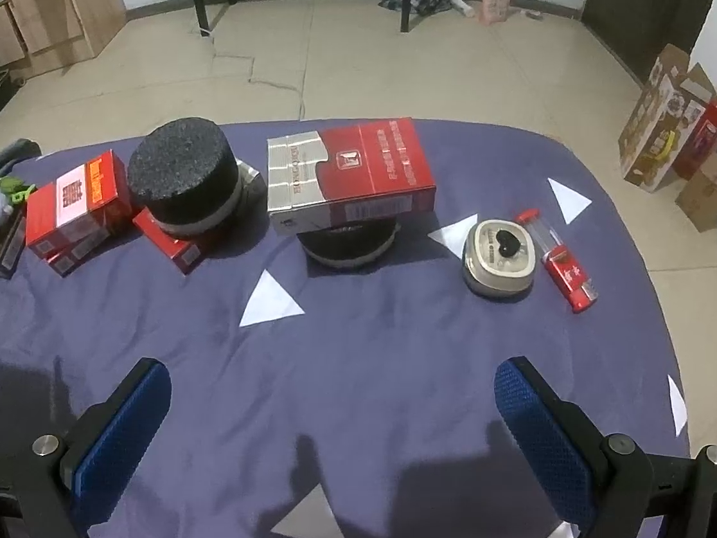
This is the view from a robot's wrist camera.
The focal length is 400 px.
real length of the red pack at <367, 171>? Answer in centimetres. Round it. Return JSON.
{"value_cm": 9}

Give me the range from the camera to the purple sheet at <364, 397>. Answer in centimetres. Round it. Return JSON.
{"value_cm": 23}

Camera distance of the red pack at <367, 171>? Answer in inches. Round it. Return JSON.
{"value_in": 8}

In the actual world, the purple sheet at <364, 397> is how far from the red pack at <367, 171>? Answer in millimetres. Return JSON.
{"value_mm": 131}

